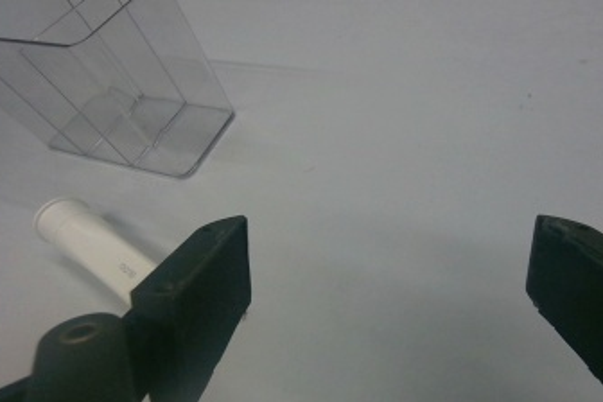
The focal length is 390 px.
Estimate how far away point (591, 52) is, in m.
0.226
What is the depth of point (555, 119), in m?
0.203
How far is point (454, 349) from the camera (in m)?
0.149
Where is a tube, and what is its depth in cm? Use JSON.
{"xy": [85, 243], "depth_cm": 18.1}
